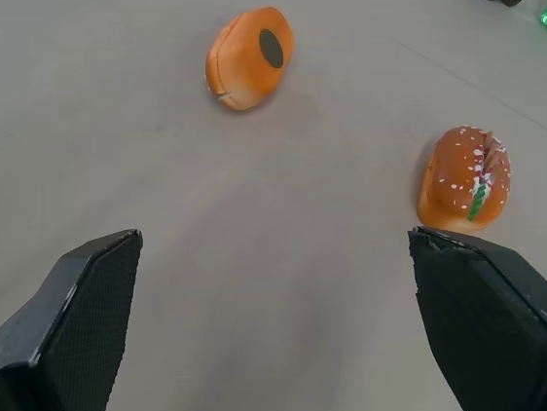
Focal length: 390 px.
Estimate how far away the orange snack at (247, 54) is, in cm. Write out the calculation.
Actual size ~ 5.2 cm
Edges: (223, 28), (277, 87)
Apparent size = sqrt((277 - 223)**2 + (87 - 28)**2) = 80 px
Depth = focal length * actual size / apparent size = 390 * 5.2 / 80 = 25.4 cm
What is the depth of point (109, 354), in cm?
7.6
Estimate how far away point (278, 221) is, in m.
0.21
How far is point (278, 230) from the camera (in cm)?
20.8
